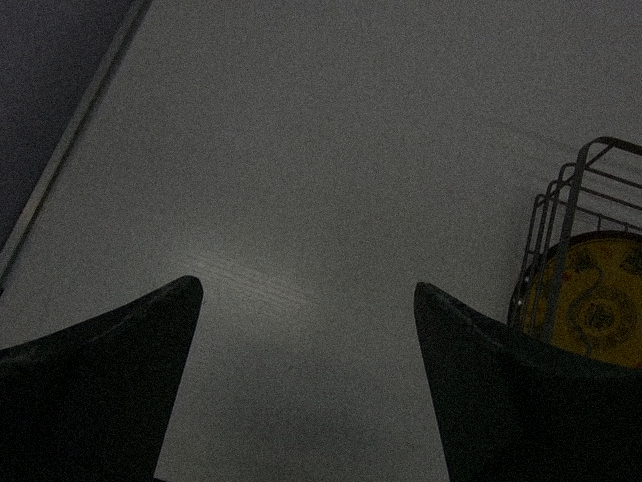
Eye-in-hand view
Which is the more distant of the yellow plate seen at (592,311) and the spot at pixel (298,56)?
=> the spot at pixel (298,56)
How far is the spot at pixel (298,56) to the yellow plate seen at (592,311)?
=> 37.6cm
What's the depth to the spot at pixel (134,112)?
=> 39.2cm
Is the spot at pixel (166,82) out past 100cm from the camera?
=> no
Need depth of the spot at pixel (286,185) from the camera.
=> 39.3cm
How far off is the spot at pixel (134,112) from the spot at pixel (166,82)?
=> 4.5cm
